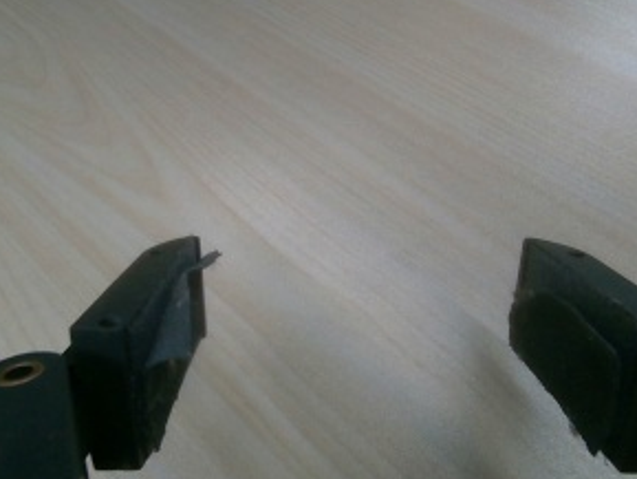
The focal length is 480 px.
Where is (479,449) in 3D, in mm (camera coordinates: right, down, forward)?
(37, 48, 111)

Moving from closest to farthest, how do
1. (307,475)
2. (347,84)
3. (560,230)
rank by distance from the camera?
1. (307,475)
2. (560,230)
3. (347,84)

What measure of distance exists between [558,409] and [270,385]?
7.0cm

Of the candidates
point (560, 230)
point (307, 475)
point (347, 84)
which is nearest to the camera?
point (307, 475)

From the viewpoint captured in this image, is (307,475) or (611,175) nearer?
(307,475)

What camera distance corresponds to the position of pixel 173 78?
0.174m

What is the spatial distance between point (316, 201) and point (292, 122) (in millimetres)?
33

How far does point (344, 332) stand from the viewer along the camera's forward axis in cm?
12.6

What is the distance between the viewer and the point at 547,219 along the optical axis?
13.5cm

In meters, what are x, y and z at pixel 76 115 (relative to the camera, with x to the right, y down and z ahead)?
(-0.087, -0.044, 0.169)

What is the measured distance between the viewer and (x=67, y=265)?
0.465 feet

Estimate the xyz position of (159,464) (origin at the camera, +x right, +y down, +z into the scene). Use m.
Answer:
(-0.038, 0.054, 0.115)

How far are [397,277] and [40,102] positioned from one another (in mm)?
145

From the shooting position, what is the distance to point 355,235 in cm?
13.8

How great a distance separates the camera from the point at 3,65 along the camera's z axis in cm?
18.6

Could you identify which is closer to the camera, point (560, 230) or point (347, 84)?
point (560, 230)

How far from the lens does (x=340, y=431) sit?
4.54 inches

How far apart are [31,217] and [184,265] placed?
95 millimetres

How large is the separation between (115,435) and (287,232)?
0.083 m

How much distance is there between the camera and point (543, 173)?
14.2cm

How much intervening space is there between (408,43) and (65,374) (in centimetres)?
15.5

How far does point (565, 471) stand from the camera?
108 mm

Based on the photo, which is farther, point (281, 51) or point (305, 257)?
point (281, 51)
